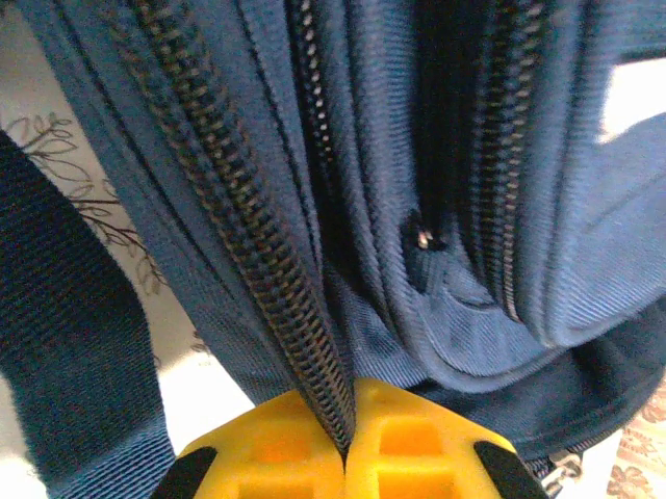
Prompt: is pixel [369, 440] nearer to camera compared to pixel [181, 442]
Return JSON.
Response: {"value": true}

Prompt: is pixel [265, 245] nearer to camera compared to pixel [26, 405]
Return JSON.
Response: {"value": true}

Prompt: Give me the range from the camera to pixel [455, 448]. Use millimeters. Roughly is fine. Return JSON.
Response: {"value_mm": 62}

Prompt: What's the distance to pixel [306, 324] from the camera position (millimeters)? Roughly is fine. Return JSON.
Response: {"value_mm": 62}

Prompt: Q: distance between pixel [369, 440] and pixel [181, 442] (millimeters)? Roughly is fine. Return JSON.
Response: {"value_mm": 61}

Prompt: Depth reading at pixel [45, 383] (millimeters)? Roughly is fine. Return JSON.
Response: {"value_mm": 78}

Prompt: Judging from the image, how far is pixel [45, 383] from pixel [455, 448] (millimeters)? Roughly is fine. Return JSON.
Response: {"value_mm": 77}

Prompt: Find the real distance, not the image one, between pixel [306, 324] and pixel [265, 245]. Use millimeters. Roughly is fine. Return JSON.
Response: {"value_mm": 15}

